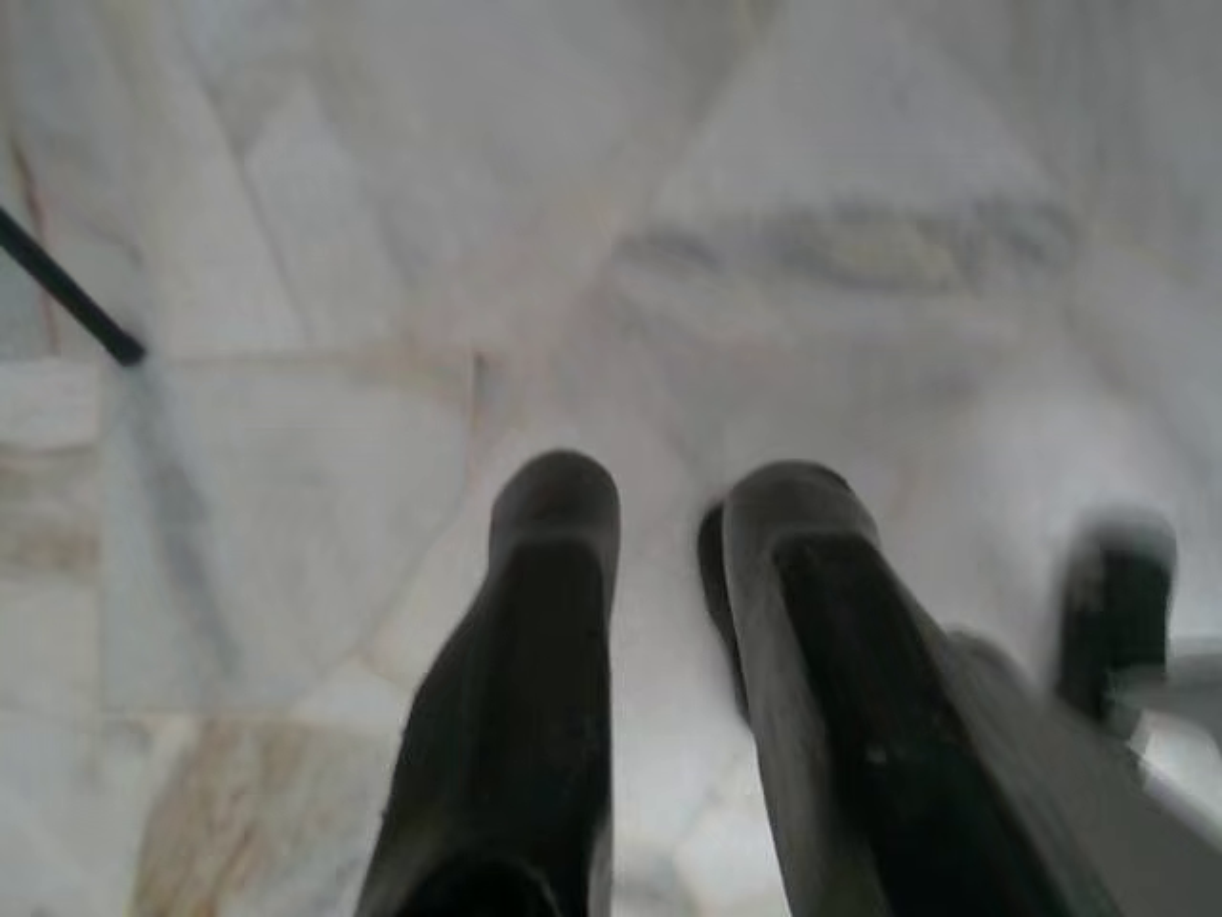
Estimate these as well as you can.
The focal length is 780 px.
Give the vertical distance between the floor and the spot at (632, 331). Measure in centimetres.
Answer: 0.0
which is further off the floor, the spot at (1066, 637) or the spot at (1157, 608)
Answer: spot at (1157, 608)
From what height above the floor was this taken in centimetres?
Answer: 63.5
